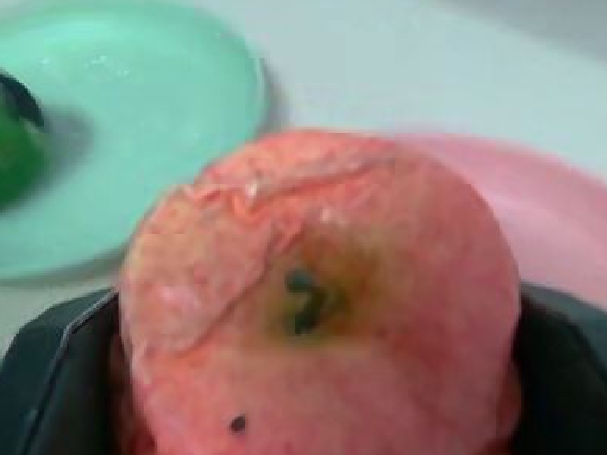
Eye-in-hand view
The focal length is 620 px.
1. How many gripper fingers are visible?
Two fingers
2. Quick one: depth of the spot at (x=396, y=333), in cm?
7.4
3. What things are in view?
A wrinkled reddish fruit between dark gripper fingers, a mint-green plate, a pink plate-like object and a partly visible green object, on a pale surface.
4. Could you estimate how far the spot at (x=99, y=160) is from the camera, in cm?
27.1
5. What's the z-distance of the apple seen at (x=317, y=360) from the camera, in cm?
7.2
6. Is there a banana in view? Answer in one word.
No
